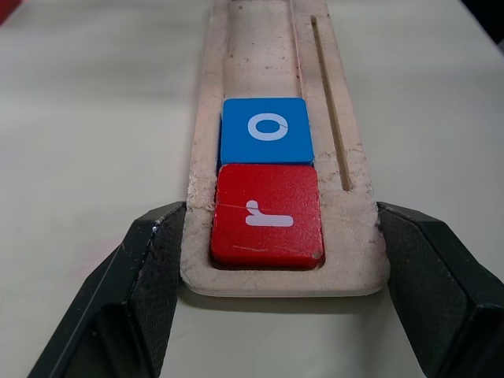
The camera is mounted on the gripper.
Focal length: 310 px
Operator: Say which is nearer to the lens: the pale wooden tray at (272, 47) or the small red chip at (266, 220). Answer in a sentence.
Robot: In the depth comparison of the pale wooden tray at (272, 47) and the small red chip at (266, 220), the closer one is the small red chip.
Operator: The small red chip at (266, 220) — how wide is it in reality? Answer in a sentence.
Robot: To grasp the small red chip at (266, 220), the gripper must open about 0.030 metres.
